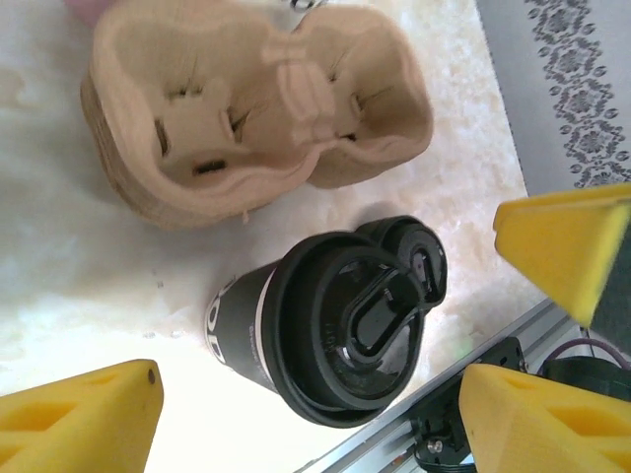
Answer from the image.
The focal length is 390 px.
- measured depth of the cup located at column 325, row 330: 16 centimeters
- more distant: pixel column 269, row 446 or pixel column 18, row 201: pixel column 269, row 446
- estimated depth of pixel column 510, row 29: 60 centimeters
